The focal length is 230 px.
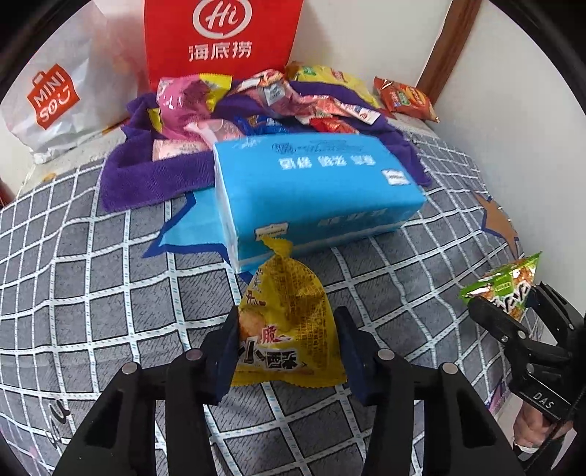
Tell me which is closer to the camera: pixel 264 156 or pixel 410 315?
pixel 264 156

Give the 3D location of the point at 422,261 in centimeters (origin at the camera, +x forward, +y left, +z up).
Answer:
(19.5, -13.2, -0.7)

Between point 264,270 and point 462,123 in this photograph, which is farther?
point 462,123

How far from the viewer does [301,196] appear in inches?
5.08

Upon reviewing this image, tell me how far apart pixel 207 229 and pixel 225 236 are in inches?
0.77

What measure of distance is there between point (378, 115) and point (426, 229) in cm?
18.1

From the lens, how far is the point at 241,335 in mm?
101

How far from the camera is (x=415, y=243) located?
0.205 m

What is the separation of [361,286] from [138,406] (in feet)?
0.539

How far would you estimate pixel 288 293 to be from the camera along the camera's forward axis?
0.091 metres

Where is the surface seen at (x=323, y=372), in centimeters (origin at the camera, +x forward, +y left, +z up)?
(10.5, -1.8, -6.2)

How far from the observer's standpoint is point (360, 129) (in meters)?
0.277

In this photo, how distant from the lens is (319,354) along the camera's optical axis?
9.9 cm

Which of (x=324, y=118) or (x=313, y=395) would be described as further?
(x=324, y=118)

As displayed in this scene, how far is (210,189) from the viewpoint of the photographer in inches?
7.47

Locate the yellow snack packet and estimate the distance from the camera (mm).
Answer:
(288, 330), 93 mm

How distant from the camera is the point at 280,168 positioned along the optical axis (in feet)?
0.442

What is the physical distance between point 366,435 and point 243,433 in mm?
84
